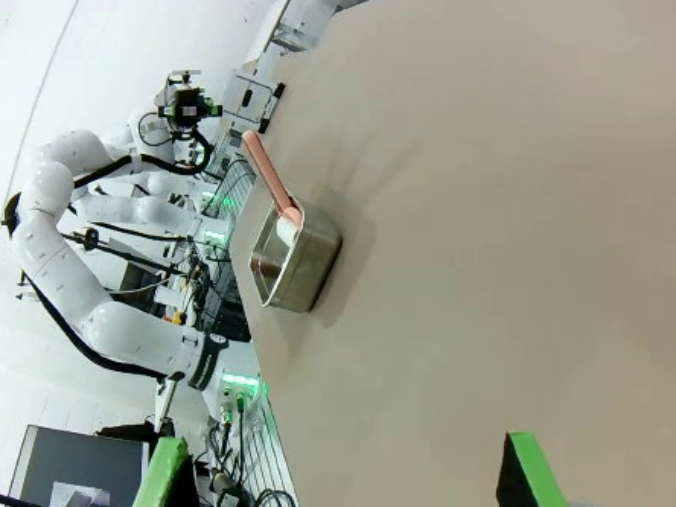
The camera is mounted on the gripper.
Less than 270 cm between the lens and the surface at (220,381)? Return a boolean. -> True
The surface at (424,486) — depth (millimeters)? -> Around 358 mm
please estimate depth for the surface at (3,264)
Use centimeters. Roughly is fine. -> Around 416 cm
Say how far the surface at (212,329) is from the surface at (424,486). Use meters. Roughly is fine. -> Around 2.06 m
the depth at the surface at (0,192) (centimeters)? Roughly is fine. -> Around 407 cm
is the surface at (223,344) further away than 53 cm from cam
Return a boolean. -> True
